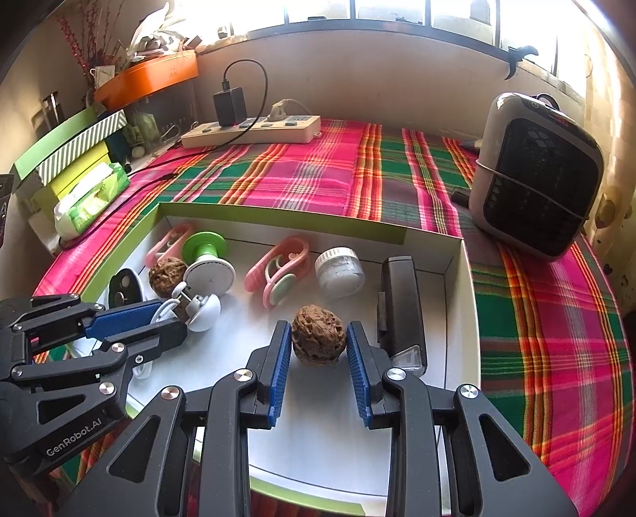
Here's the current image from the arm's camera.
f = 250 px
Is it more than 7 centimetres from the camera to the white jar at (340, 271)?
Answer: Yes.
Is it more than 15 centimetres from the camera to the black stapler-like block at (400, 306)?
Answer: No.
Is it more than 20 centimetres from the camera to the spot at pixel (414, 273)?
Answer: No.
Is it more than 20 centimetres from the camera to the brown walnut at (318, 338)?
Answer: No.
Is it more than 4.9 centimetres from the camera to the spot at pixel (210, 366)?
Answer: Yes.
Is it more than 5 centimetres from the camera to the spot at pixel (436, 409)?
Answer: Yes.
